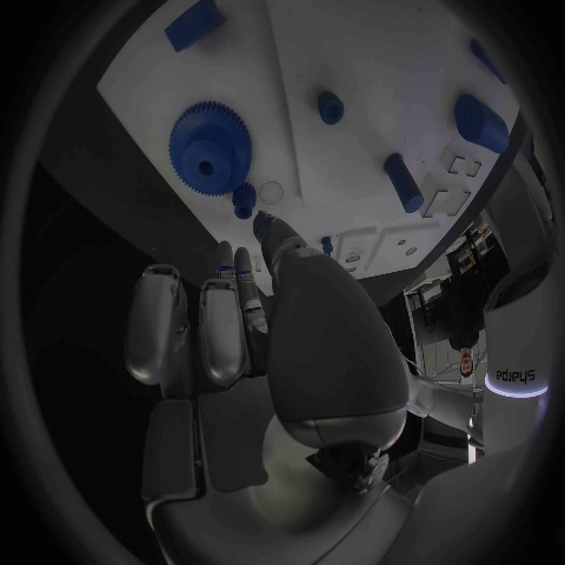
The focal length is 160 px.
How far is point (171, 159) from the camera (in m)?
0.09
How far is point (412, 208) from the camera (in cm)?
8.6
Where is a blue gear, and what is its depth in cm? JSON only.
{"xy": [210, 140], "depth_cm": 7.7}
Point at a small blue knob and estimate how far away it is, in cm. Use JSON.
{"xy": [244, 195], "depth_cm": 12.2}
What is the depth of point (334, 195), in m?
0.13
